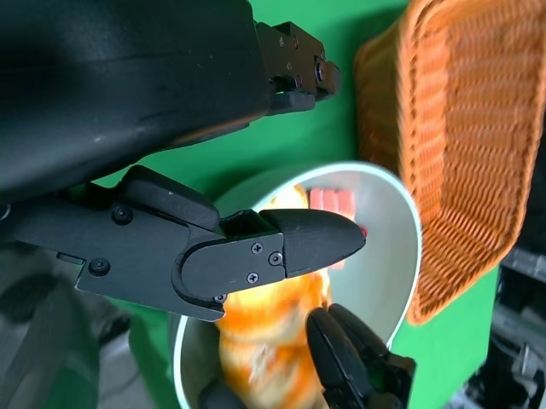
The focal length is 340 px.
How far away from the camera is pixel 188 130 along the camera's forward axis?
81 mm

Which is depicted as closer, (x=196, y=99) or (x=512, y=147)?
(x=196, y=99)

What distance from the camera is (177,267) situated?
0.107 m

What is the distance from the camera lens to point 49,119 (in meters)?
0.061

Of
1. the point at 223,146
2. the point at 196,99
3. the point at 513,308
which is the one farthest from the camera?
the point at 513,308

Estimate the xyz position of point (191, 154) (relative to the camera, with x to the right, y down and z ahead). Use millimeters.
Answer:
(-62, -36, 239)

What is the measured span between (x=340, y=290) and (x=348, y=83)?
184 mm

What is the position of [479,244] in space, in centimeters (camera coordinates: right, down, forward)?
(22.7, 4.5, 37.6)

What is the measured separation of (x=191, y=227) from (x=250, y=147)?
0.534 feet

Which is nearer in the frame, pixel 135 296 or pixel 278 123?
pixel 135 296

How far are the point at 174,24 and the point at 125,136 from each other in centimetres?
3.0

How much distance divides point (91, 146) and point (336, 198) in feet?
0.716

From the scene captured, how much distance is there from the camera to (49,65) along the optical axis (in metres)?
0.061

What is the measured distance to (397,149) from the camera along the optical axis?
0.232 metres

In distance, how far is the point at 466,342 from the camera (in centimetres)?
62.7

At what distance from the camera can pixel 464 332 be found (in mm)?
605

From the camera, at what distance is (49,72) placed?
61 mm

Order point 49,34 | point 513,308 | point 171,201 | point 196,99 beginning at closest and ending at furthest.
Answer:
point 49,34 → point 196,99 → point 171,201 → point 513,308

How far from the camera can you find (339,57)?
0.915ft

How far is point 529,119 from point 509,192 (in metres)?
0.079

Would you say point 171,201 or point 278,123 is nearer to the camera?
point 171,201

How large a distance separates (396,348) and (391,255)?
28.6cm

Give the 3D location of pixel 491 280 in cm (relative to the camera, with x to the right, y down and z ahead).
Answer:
(38.3, 13.6, 59.5)
